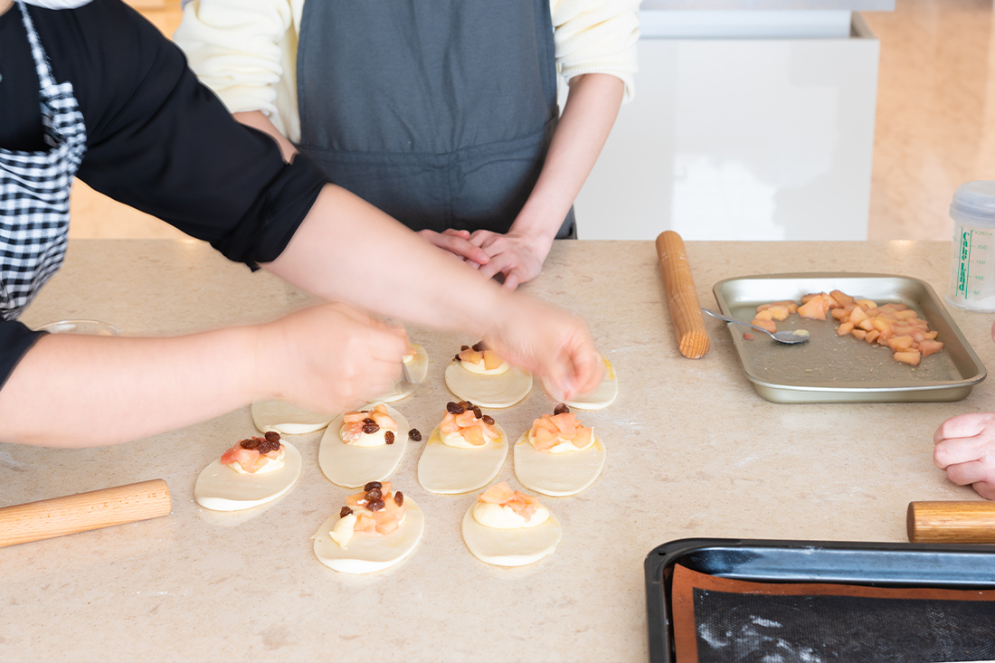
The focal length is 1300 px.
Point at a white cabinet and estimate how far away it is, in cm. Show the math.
Location: (740, 137)
Endpoints: (585, 185), (875, 99)
Apparent span = √((875 - 585)² + (185 - 99)²) = 302 px
Real span ≈ 51.1 cm
Distance from the camera = focal length × real span / apparent span = 1300 × 51.1 / 302 = 220.0 cm
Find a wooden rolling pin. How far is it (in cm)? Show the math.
Location: (682, 296)
Endpoints: (666, 230), (696, 358)
Apparent span = √((696 - 666)² + (358 - 230)²) = 131 px
Real span ≈ 13.5 cm
Distance from the camera = focal length × real span / apparent span = 1300 × 13.5 / 131 = 134.0 cm
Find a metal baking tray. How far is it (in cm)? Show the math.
Location: (846, 354)
Endpoints: (723, 312), (985, 372)
Apparent span = √((985 - 723)² + (372 - 312)²) = 269 px
Real span ≈ 25.7 cm
Distance from the camera = focal length × real span / apparent span = 1300 × 25.7 / 269 = 124.2 cm
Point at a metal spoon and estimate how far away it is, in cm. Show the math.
Location: (774, 336)
Endpoints: (702, 310), (807, 339)
Apparent span = √((807 - 702)² + (339 - 310)²) = 109 px
Real span ≈ 10.7 cm
Distance from the camera = focal length × real span / apparent span = 1300 × 10.7 / 109 = 127.6 cm
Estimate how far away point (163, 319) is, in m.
1.369
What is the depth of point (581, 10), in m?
1.490
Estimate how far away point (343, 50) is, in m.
1.452
